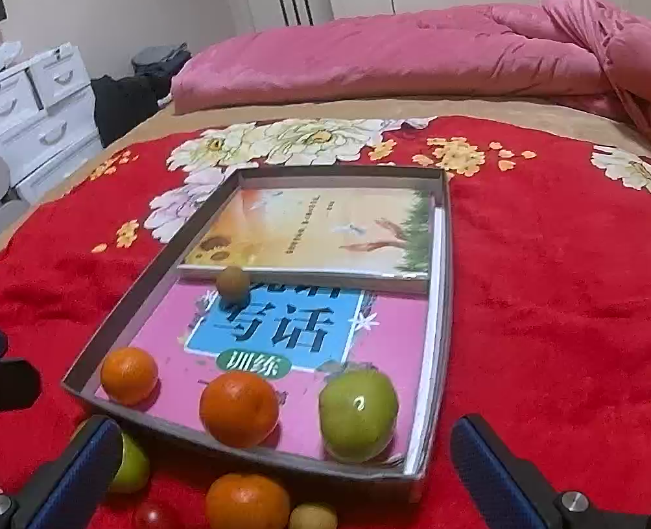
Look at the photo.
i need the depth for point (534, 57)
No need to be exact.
23 in
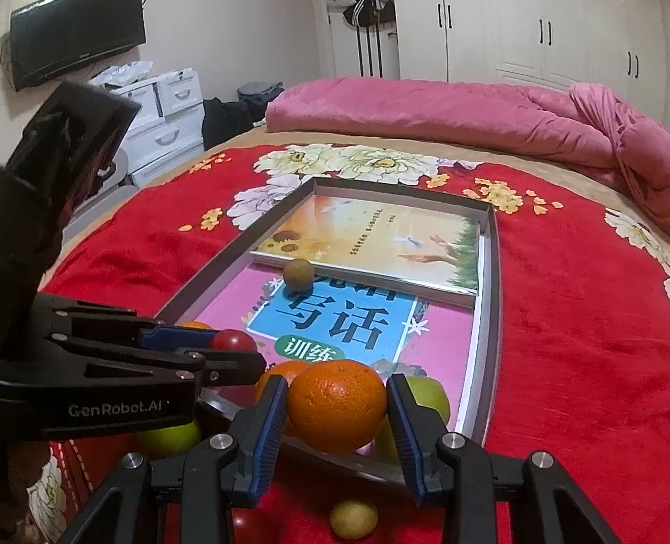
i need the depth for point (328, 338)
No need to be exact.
8 in
